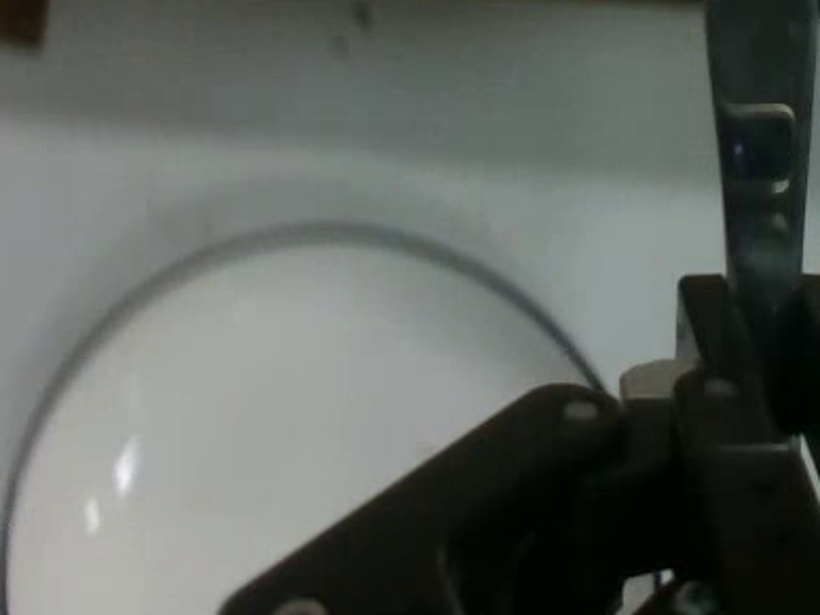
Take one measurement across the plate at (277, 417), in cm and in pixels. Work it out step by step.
Real size ≈ 15.1 cm
Opposite edges: (3, 560), (483, 267)
Size in the image = sqrt((483 - 3)^2 + (560 - 267)^2) = 562 px
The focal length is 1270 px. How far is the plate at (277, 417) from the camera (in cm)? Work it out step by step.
Distance from the camera = focal length * real size / size in the image = 1270 * 15.1 / 562 = 34.1 cm
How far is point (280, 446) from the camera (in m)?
0.361
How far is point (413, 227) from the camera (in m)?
0.369
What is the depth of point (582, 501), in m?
0.126
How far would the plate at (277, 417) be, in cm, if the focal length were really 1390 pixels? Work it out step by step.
Distance from the camera = focal length * real size / size in the image = 1390 * 15.1 / 562 = 37.3 cm
